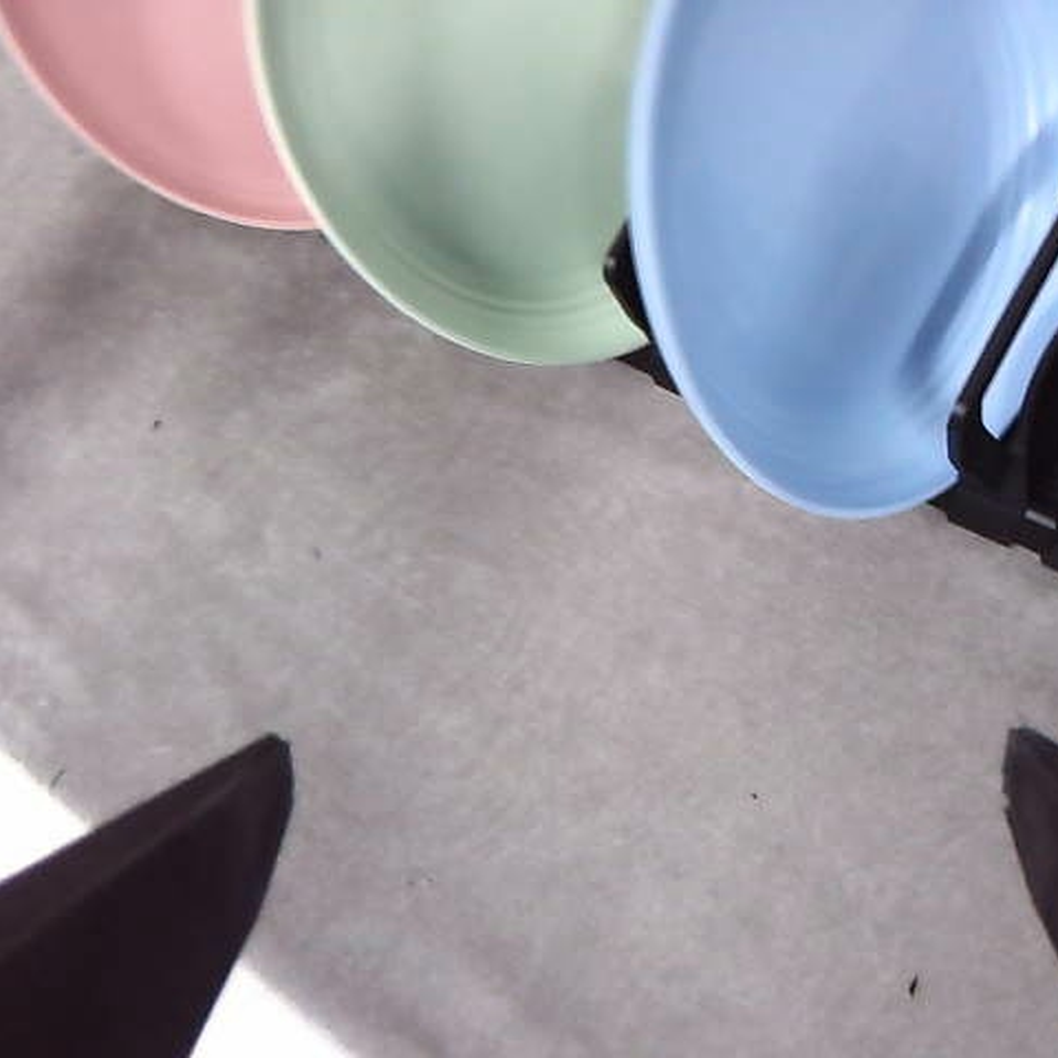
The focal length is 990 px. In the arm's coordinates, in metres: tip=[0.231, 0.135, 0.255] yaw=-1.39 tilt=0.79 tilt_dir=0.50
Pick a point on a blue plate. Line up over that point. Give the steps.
Blue plate: pixel (854, 245)
Going straight down, the gripper lands at: (854, 856)
Gap right in the image ≈ 0.020 m
Gap up in the image ≈ 0.177 m
Image right, in the arm's axes = (cos(yaw), sin(yaw)) = (cos(-1.39), sin(-1.39)) = (0.180, -0.984)
Image up, in the arm's axes = (-sin(yaw), cos(yaw)) = (0.984, 0.180)
Move = gap right · image right + gap up · image up = 0.020 · (0.180, -0.984) + 0.177 · (0.984, 0.180) = (0.178, 0.012) m
Target = tip + move = (0.231, 0.135) + (0.178, 0.012) = (0.409, 0.147) m
Distance to move = √(0.178² + 0.012²) = 0.178 m
Lined up already (within 0.02 m)? 0.178 ≥ 0.02, so no
